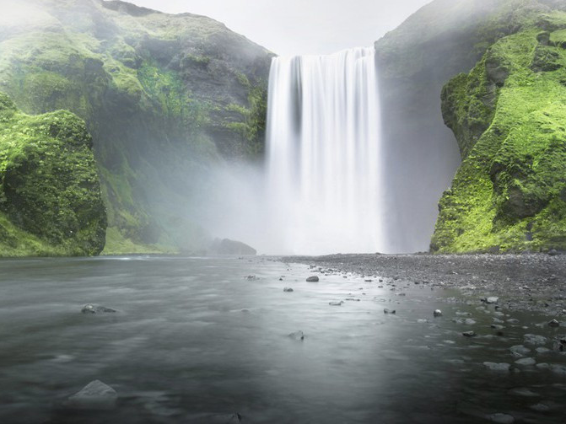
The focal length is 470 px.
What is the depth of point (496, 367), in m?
5.70
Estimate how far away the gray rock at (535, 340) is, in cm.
710.4
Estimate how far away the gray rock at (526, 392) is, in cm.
481.2
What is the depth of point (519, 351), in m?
6.45
